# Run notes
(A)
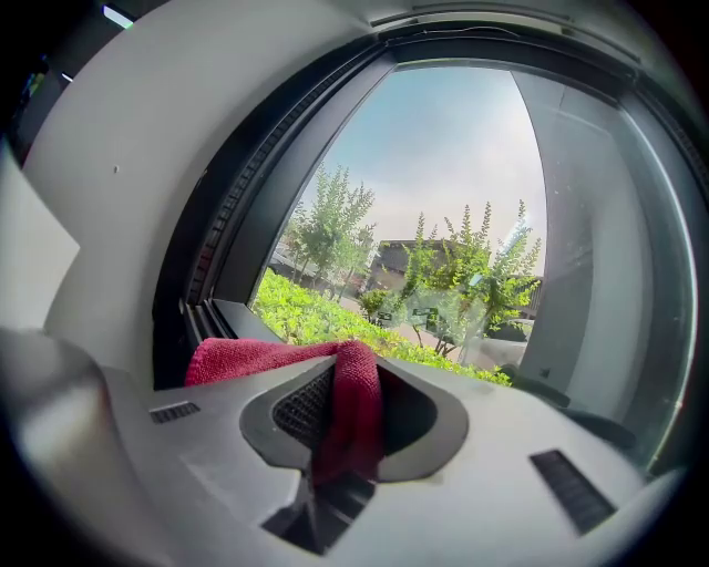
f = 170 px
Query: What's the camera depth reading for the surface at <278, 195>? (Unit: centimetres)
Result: 21.3
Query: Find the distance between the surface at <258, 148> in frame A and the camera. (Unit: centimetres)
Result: 16.1
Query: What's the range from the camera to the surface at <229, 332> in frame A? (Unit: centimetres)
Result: 14.8
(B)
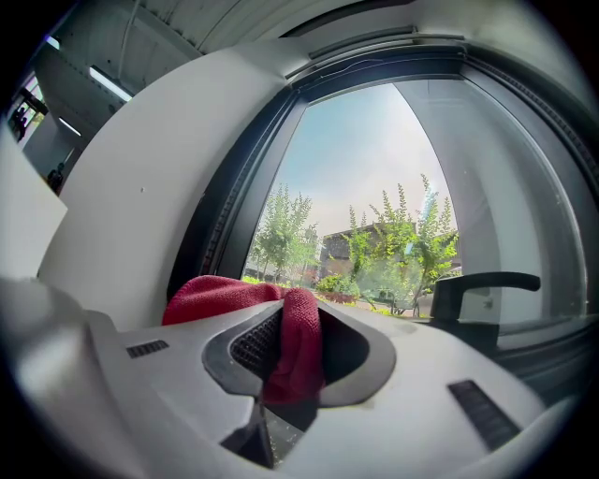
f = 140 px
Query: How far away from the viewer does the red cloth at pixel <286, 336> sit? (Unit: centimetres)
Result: 7.9
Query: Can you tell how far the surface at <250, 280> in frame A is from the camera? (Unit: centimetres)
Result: 22.1
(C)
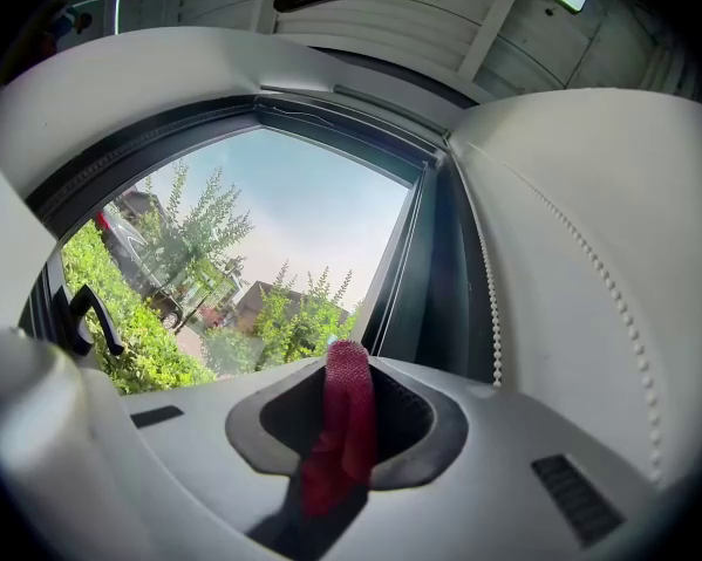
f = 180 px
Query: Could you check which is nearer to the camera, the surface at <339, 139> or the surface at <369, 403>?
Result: surface at <369, 403>
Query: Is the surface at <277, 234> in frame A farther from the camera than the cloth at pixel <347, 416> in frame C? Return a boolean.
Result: True
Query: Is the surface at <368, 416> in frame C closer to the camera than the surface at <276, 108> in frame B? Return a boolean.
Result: True
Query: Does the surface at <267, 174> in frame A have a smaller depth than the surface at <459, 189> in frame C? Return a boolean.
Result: True
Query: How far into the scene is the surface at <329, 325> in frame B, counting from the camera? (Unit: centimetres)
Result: 7.9
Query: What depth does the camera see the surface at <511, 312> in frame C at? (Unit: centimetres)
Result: 10.8
